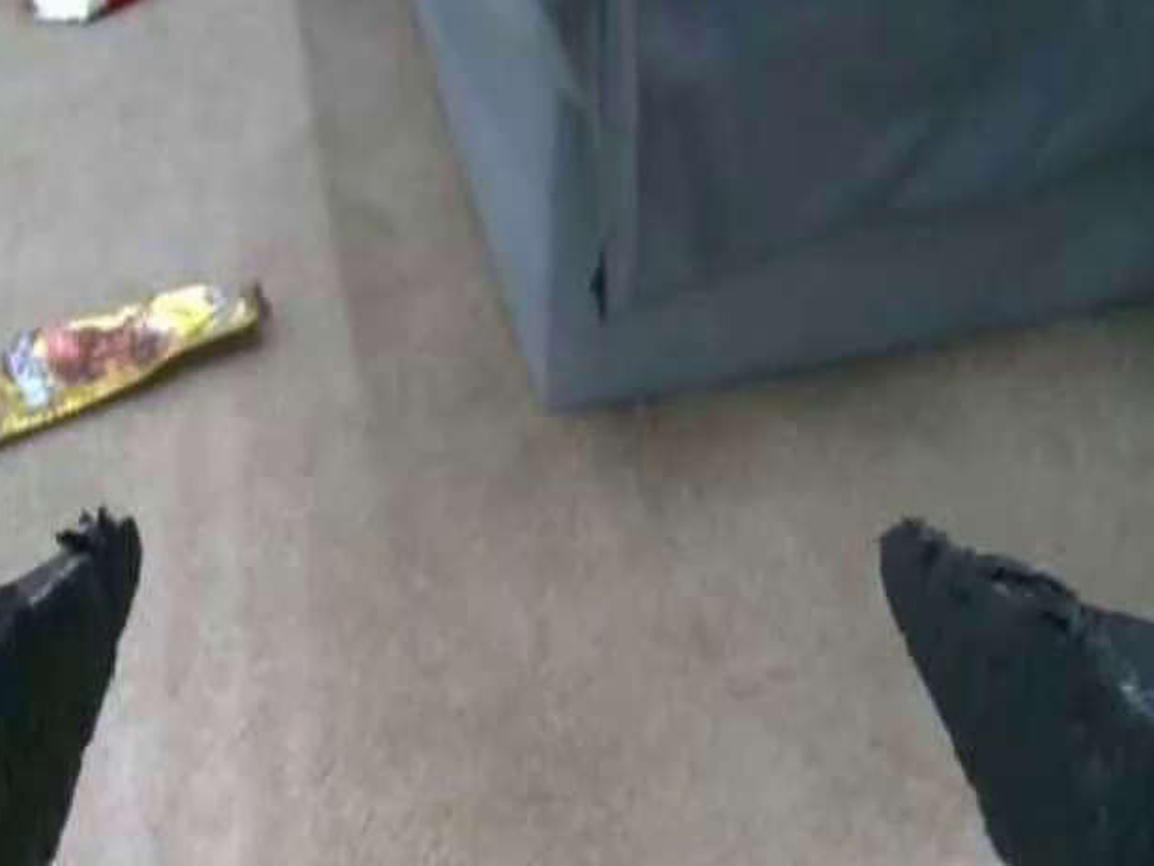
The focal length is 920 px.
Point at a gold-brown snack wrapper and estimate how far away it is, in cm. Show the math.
Pixel: (73, 367)
Endpoints: (100, 315), (131, 389)
Size in pixels = sqrt((131 - 100)^2 + (389 - 315)^2) = 80 px
Physical size ≈ 5.9 cm
Depth = focal length * physical size / size in pixels = 920 * 5.9 / 80 = 67.8 cm
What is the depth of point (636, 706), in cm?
47.9
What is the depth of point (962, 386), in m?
0.60
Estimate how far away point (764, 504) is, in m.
0.55
